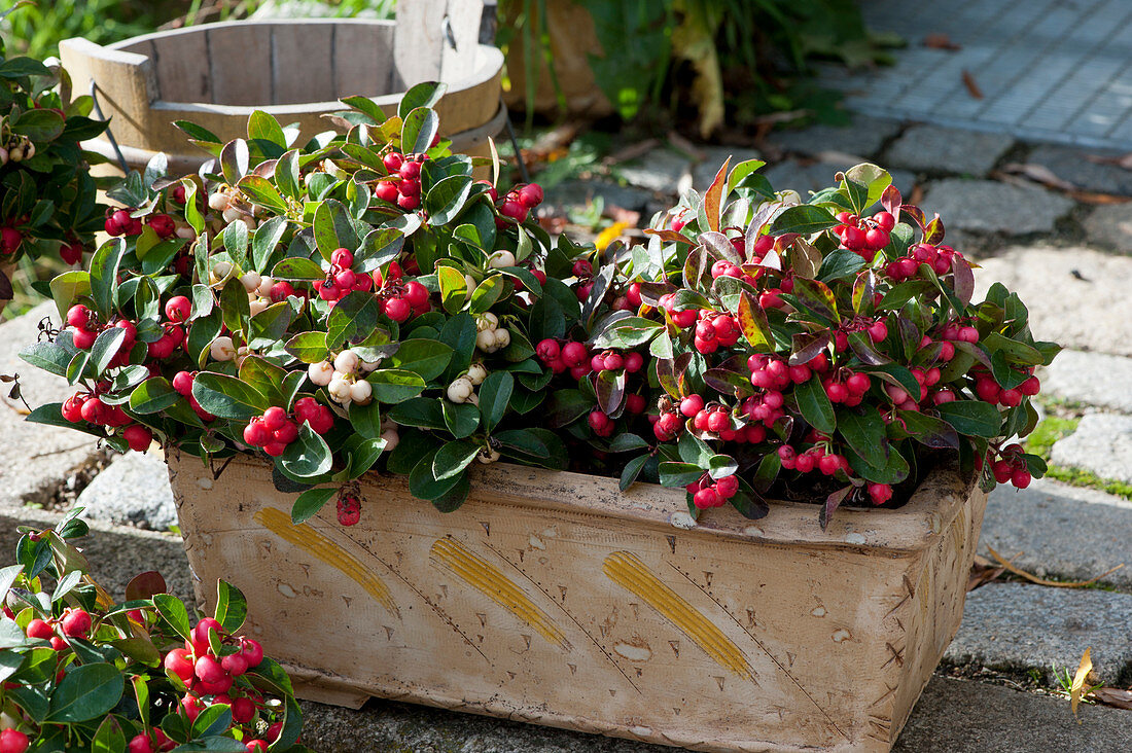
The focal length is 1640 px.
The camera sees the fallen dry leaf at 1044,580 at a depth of 944 millimetres.
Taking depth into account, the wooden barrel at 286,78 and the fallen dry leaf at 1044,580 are 603 millimetres apart.
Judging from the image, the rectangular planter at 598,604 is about 358 millimetres long.
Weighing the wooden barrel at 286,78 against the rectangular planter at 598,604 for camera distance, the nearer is the rectangular planter.
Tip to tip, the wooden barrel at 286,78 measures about 286 millimetres.
